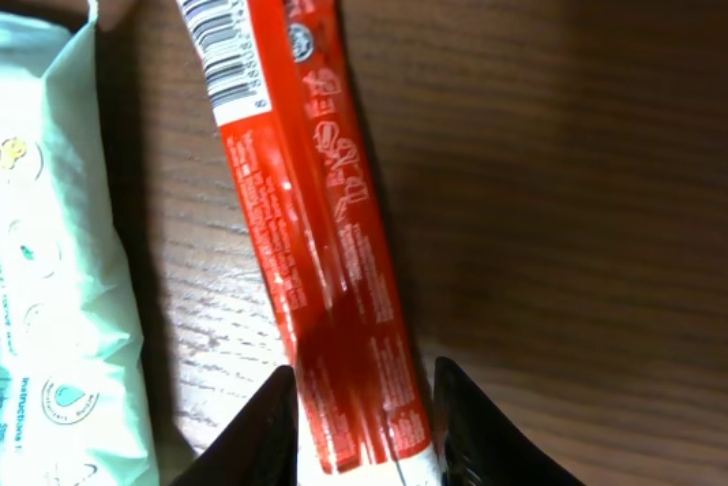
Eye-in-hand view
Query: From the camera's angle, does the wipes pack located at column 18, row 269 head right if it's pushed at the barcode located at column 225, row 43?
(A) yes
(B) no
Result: (A)
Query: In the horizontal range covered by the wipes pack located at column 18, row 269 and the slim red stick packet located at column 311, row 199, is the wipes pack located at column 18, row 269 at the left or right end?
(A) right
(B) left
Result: (B)
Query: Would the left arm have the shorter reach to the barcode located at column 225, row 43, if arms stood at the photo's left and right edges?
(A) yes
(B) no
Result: (A)
